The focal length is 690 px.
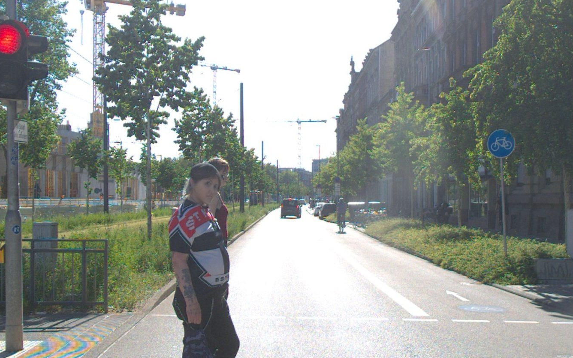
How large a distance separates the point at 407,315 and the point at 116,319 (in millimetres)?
3975

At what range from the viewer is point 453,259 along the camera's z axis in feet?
58.3

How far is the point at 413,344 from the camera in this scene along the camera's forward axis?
25.3 ft

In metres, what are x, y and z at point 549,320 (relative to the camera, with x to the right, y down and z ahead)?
(3.67, 1.88, 9.55)

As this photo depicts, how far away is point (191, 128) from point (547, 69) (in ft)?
44.7

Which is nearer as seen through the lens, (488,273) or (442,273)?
(488,273)

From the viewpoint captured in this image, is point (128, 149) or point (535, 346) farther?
point (128, 149)

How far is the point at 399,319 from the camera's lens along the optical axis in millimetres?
9308

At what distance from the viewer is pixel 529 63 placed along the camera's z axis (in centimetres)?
1559

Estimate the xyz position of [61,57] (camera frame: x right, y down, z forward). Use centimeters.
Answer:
(-2050, -1052, 6390)

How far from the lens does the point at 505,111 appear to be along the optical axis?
51.3ft

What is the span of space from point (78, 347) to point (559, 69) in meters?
12.1

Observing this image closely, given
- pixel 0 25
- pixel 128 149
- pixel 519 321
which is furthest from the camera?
pixel 128 149

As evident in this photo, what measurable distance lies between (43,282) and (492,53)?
39.1 feet

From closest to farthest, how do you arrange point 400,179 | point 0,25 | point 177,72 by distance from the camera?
point 0,25 → point 177,72 → point 400,179

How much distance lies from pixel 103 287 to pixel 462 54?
3691 cm

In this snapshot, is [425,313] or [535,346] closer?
[535,346]

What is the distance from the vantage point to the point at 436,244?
2157 centimetres

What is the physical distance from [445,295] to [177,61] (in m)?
8.10

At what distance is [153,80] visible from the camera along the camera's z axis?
1599 centimetres

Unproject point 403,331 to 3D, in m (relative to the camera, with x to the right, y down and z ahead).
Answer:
(1.45, 1.80, 8.51)

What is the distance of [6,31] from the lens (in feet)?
22.2

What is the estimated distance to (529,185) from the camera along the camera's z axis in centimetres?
3013
